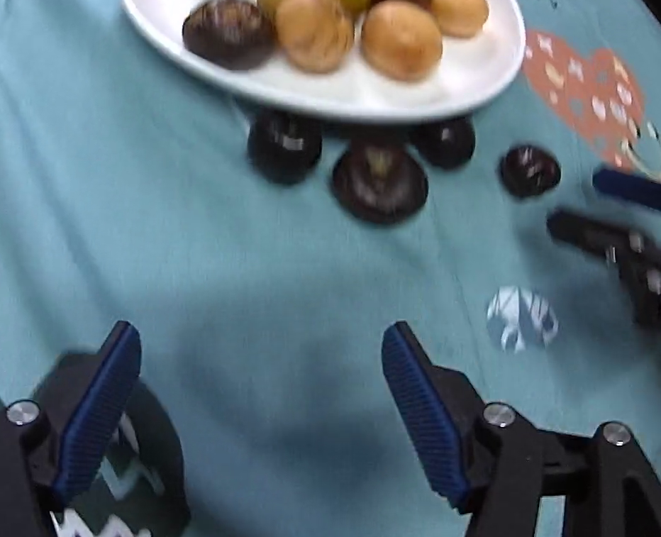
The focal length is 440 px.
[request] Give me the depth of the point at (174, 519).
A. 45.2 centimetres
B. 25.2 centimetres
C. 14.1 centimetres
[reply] C. 14.1 centimetres
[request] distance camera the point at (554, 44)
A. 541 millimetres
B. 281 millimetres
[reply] B. 281 millimetres
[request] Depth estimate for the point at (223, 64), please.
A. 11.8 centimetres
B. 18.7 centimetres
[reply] B. 18.7 centimetres
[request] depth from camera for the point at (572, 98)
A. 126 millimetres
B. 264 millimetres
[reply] B. 264 millimetres
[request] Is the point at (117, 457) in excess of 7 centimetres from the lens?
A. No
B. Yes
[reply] B. Yes
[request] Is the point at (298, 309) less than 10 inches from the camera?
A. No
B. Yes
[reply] B. Yes
